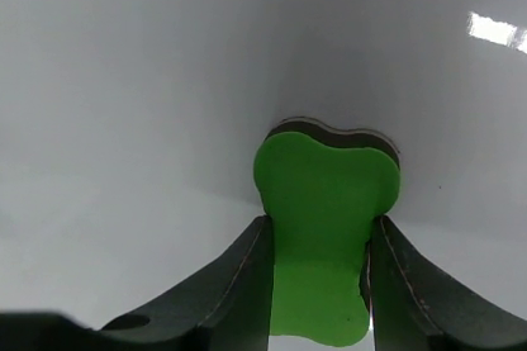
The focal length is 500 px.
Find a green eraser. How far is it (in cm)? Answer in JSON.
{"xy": [326, 181], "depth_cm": 13.6}
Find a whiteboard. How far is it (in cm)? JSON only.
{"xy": [142, 12], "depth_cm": 14.0}
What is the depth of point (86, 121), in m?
0.157
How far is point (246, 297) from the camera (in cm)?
9.0
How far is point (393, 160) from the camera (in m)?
0.136
